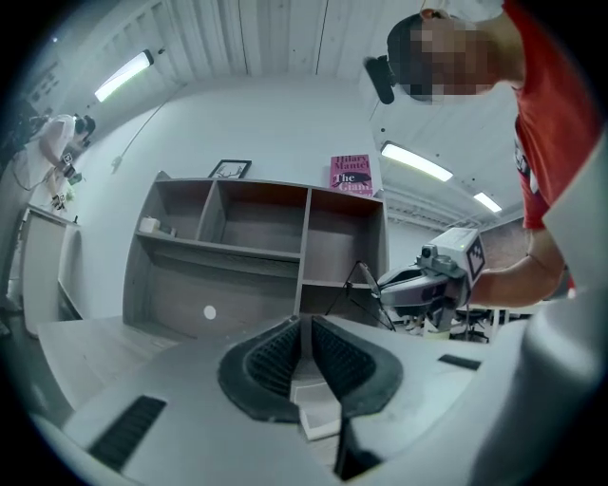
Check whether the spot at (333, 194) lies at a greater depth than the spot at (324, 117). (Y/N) N
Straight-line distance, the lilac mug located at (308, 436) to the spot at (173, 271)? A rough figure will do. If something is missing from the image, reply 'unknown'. unknown
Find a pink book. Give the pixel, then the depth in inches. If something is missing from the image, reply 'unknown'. (350, 174), 20 inches
